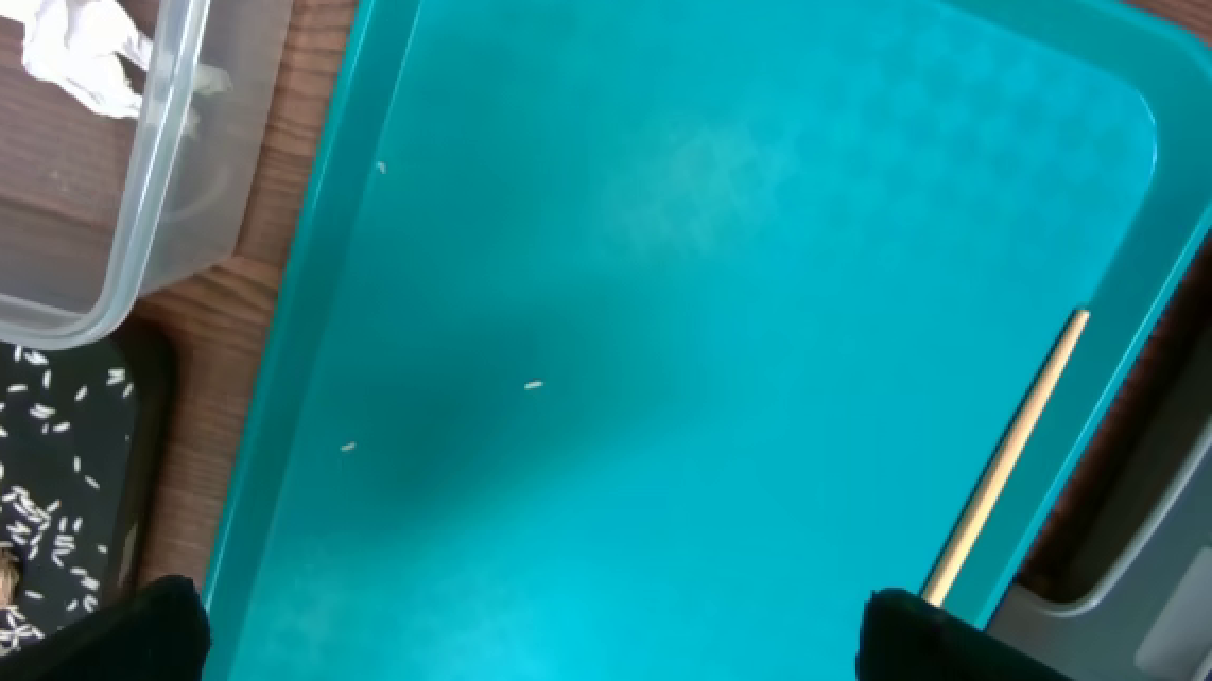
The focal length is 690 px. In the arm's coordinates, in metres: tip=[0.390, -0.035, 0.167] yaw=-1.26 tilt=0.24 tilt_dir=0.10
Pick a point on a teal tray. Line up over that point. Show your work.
Teal tray: at (718, 221)
Going straight down, the gripper lands at: (508, 362)
Gap right in the image ≈ 0.077 m
Gap up in the image ≈ 0.052 m
Image right, in the arm's axes = (cos(yaw), sin(yaw)) = (cos(-1.26), sin(-1.26)) = (0.306, -0.952)
Image up, in the arm's axes = (-sin(yaw), cos(yaw)) = (0.952, 0.306)
Move = gap right × image right + gap up × image up = 0.077 × (0.306, -0.952) + 0.052 × (0.952, 0.306) = (0.073, -0.057) m
New position = tip + move = (0.390, -0.035) + (0.073, -0.057) = (0.463, -0.092) m
Length of the move = √(0.073² + (-0.057)²) = 0.093 m
Lined up to begin with (within 0.02 m)? 0.093 ≥ 0.02, so no
